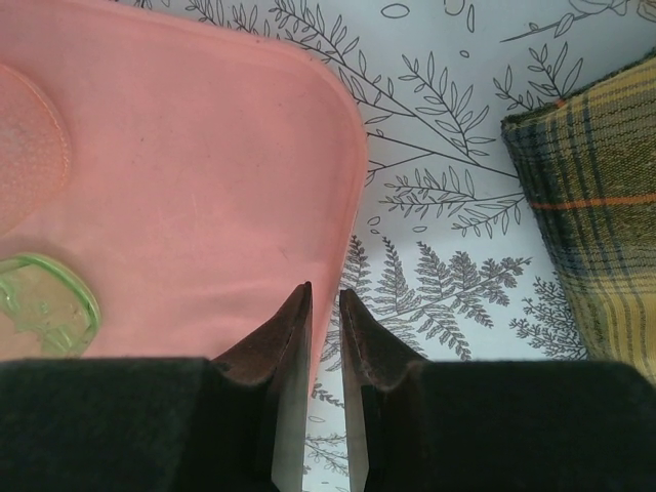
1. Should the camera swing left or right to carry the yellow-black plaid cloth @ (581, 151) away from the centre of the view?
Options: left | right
left
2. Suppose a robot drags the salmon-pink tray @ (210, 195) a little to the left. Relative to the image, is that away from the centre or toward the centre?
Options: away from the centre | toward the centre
away from the centre
